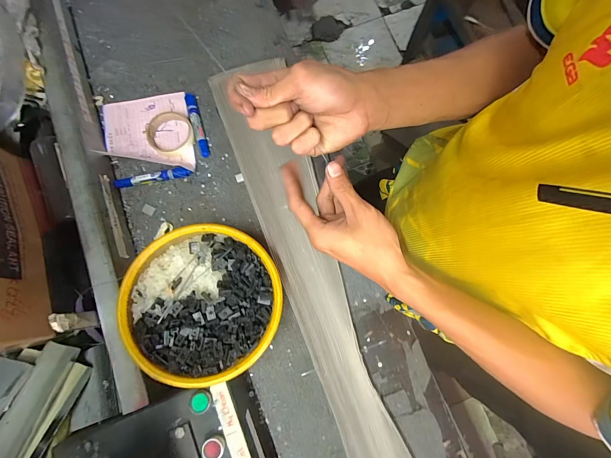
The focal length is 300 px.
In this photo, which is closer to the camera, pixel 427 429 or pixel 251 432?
pixel 251 432

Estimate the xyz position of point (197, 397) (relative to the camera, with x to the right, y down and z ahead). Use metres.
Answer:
(-0.150, 0.234, 0.412)

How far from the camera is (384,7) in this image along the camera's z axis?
1797 mm

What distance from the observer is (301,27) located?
5.599ft

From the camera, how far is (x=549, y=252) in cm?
20.2

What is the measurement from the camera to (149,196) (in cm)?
55.8

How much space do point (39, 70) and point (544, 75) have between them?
699mm

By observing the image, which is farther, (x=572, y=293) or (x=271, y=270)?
(x=271, y=270)

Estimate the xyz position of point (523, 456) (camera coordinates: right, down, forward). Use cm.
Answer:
(92.0, 95.8, 125.0)

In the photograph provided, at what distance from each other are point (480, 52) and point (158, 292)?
52.6cm

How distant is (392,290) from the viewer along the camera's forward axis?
0.29 meters

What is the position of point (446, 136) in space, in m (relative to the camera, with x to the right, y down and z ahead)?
(0.211, -0.137, 0.442)

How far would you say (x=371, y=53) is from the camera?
1.73m

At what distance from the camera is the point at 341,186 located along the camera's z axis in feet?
0.97

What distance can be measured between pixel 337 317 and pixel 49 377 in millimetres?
427

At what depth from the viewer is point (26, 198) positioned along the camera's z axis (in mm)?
463

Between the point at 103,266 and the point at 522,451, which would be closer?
the point at 103,266

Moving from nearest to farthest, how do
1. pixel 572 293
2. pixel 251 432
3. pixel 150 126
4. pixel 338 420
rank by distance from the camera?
pixel 572 293
pixel 251 432
pixel 338 420
pixel 150 126

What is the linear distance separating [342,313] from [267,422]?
21.5 cm

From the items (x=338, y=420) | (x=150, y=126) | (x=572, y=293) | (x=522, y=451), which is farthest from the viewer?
(x=522, y=451)

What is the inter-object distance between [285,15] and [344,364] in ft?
6.21

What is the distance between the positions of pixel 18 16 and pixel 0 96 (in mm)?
132

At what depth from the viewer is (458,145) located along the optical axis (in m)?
0.33
